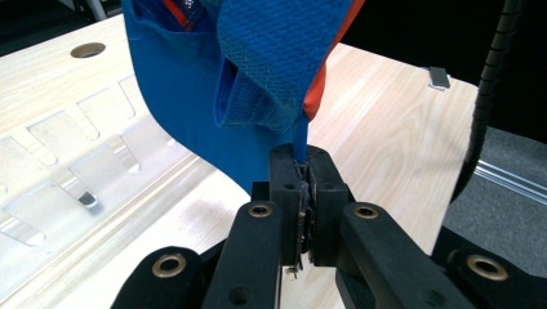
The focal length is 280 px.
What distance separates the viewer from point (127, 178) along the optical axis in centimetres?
26.0

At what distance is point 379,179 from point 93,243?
249mm

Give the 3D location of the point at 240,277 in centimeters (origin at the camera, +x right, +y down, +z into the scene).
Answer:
(-0.6, 2.3, 5.1)

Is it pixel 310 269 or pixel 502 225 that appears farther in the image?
pixel 502 225

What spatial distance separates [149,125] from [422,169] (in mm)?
283

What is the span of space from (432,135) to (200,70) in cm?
25.9

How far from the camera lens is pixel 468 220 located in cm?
96.8

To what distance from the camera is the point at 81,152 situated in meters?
0.26

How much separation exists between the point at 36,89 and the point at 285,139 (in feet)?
1.31

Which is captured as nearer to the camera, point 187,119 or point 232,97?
point 232,97

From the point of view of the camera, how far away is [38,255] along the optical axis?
0.640ft

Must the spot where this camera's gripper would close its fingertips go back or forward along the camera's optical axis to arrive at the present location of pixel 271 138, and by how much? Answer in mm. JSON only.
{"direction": "forward", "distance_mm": 21}

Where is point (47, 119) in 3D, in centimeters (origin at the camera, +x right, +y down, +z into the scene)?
(-18.1, -2.9, 22.1)

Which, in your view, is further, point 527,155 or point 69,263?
point 527,155

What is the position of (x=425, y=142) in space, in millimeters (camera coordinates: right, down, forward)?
(159, -13, 294)

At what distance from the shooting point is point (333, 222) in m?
0.08

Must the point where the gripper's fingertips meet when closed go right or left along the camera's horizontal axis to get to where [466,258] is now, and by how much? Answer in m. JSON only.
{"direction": "right", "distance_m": 0.030}

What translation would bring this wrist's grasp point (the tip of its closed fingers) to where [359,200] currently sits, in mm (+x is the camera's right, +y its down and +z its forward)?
(66, 33, 133)

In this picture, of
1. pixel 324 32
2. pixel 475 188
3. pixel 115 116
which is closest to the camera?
pixel 324 32

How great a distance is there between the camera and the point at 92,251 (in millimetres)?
215

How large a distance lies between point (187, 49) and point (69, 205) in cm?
16.4

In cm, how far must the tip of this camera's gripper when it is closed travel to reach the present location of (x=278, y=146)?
1.6

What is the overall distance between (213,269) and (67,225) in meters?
0.20

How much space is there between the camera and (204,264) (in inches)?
2.46

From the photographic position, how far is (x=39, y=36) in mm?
948

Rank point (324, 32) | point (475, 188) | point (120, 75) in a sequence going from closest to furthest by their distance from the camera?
1. point (324, 32)
2. point (120, 75)
3. point (475, 188)

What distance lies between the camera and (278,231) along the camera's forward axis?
0.210ft
